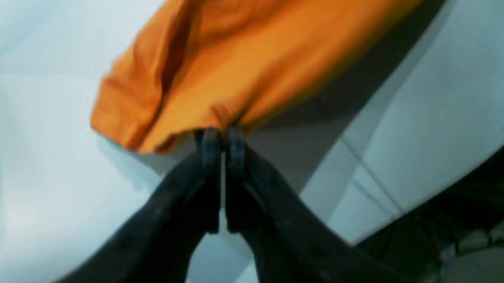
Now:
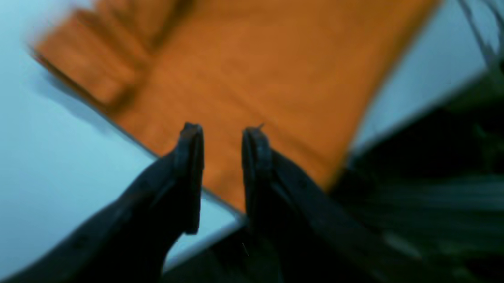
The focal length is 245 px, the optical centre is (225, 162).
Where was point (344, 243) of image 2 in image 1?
on the gripper
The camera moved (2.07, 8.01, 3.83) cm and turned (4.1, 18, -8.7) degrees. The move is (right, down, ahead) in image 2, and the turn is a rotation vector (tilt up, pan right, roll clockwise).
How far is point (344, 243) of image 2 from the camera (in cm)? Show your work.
Match in image 1: it moves with the camera, so can't triangulate
Depth ≈ 5.6 cm
